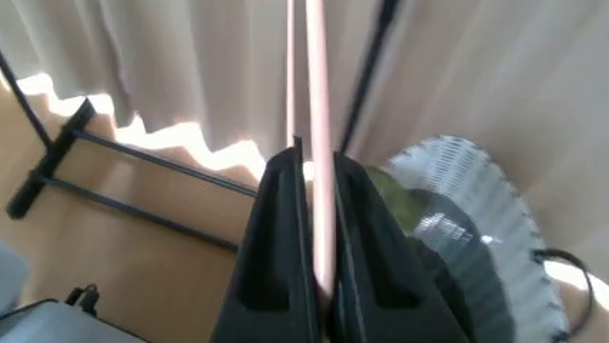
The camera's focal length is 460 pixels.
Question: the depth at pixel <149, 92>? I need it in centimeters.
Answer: 114.7

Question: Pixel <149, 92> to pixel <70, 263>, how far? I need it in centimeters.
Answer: 45.9

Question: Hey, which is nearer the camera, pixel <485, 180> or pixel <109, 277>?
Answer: pixel <485, 180>

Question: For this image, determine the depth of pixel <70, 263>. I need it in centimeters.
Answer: 107.0

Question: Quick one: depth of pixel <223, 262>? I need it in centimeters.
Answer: 110.6

